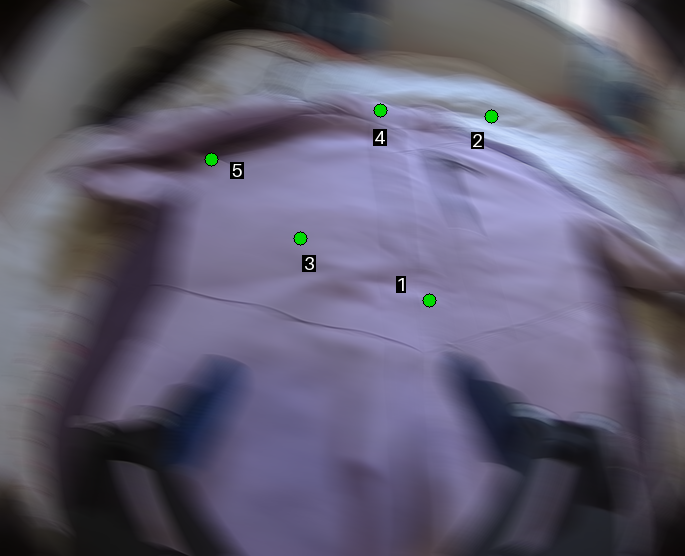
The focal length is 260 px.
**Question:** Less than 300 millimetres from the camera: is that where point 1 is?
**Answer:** Yes

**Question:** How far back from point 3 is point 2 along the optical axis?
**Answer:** 274 millimetres

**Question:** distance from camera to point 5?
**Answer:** 253 millimetres

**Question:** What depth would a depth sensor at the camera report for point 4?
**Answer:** 326 millimetres

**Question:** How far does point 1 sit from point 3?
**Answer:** 106 millimetres

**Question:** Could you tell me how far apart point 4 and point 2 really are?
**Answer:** 375 millimetres

